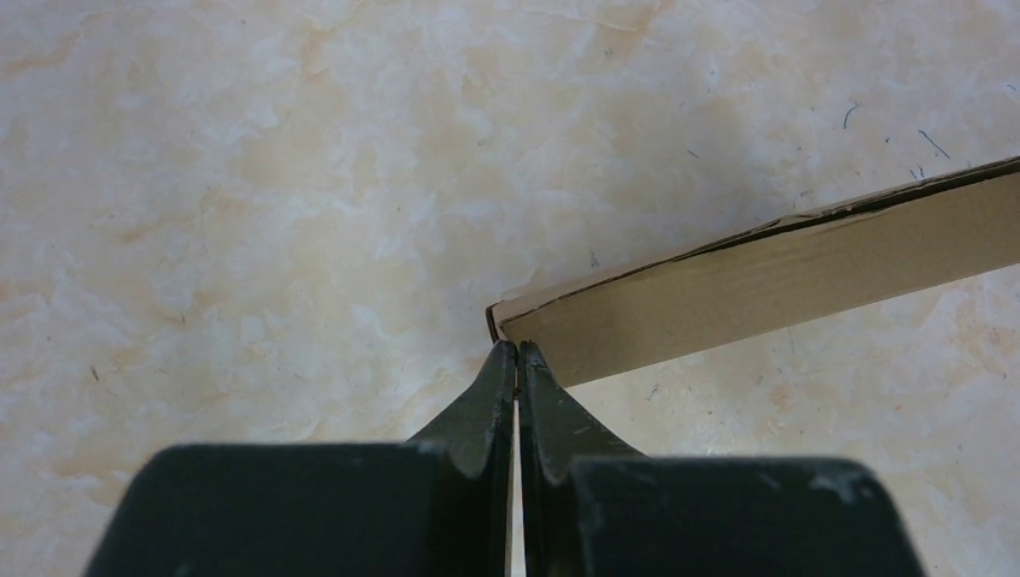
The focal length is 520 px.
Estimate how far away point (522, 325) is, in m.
0.16
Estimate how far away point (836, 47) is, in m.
0.33
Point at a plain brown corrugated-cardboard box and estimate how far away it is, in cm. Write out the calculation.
Pixel: (925, 233)
Endpoints: (750, 230), (778, 329)
Apparent size = sqrt((778 - 750)^2 + (329 - 230)^2) = 103 px
True size ≈ 3.4 cm
Distance from the camera = focal length * true size / apparent size = 520 * 3.4 / 103 = 17.2 cm
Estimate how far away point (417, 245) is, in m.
0.30
